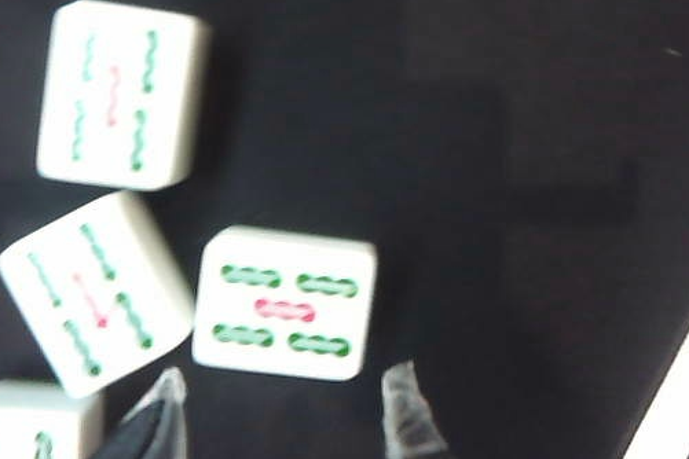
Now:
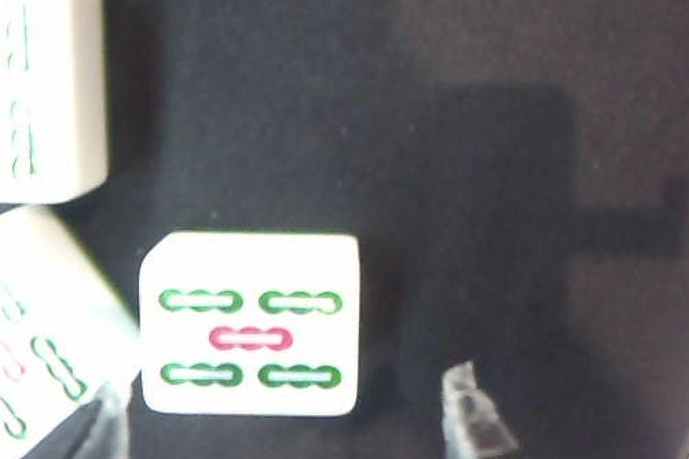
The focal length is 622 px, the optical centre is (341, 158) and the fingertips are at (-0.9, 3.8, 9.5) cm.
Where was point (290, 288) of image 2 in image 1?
[318, 274]
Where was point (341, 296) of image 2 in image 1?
[357, 284]
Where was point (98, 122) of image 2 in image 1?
[192, 133]
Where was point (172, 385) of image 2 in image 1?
[219, 342]
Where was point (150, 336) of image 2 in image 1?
[207, 301]
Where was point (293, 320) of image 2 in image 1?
[318, 299]
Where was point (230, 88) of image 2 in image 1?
[288, 112]
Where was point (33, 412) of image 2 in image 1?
[108, 355]
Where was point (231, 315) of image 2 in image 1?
[271, 290]
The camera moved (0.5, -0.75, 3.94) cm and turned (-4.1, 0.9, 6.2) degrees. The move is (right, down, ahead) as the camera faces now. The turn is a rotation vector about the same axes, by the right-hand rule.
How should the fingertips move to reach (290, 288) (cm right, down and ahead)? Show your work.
Match in image 1: (318, 274)
Lens distortion: small
Without the rotation = (318, 274) rotated by (4.1, -0.9, -6.2) degrees = (319, 231)
Shift in y = 231 - 288 = -57 px
Pixels from centre = 231 - 158 = 73 px
Depth = (focal length * move down - pixels from centre * move ahead) / shift = (622 * (-0.75) - 73 * 3.94) / (-57) = (-466.5 - 287.62) / (-57) = -754.12 / (-57) = 13.2 cm
Right of the camera = (x - centre x) * depth / focal length = (290 - 341) * 13.2 / 622 = -1.1 cm
Down from the camera = (y - centre y) * depth / focal length = (288 - 158) * 13.2 / 622 = 2.8 cm
From the fingertips = (right, down, depth) - fingertips = (-1.1, 2.8, 13.2) - (-0.9, 3.8, 9.5) = (-0.2, -1.0, 3.7) cm
Between the fingers? no
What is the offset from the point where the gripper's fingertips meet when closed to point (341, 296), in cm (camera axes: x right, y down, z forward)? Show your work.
Match in image 1: (357, 284)
Lens distortion: small
Without the rotation = (357, 284) rotated by (4.1, -0.9, -6.2) degrees = (358, 236)
Shift in y = 236 - 296 = -60 px
Pixels from centre = 236 - 158 = 78 px
Depth = (focal length * move down - pixels from centre * move ahead) / shift = (622 * (-0.75) - 78 * 3.94) / (-60) = (-466.5 - 307.32) / (-60) = -773.82 / (-60) = 12.9 cm
Right of the camera = (x - centre x) * depth / focal length = (341 - 341) * 12.9 / 622 = 0.0 cm
Down from the camera = (y - centre y) * depth / focal length = (296 - 158) * 12.9 / 622 = 2.9 cm
From the fingertips = (right, down, depth) - fingertips = (0.0, 2.9, 12.9) - (-0.9, 3.8, 9.5) = (0.9, -0.9, 3.4) cm
Between the fingers? no
